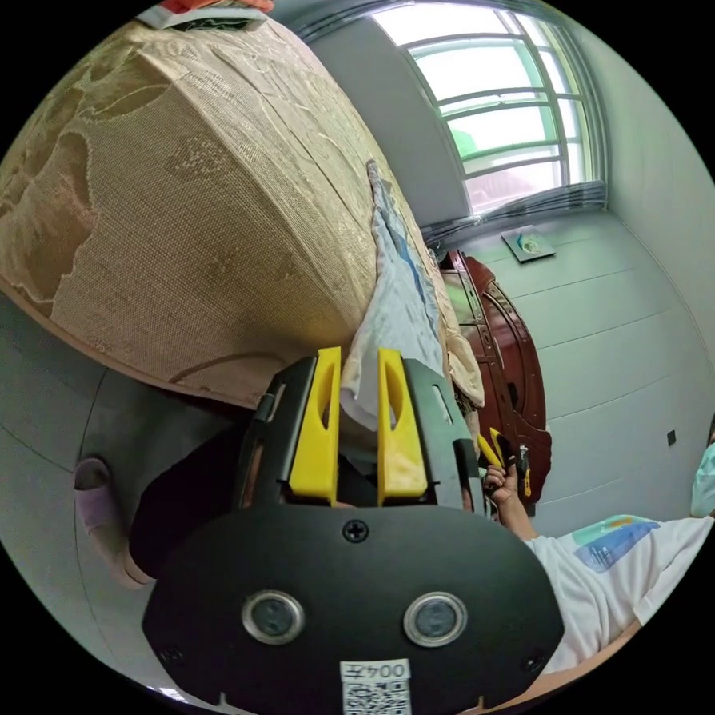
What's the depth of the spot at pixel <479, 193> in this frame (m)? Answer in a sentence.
The depth is 3.72 m.
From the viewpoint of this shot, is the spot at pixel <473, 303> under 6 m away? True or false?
true
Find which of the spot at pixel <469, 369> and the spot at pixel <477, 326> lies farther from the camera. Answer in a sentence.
The farther one is the spot at pixel <477, 326>.
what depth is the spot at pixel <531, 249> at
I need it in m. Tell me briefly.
3.51 m or so.
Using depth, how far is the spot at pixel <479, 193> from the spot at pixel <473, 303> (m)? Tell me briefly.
Around 2.80 m, point to point.
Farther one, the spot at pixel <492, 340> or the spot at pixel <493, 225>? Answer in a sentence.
The spot at pixel <493, 225> is further.
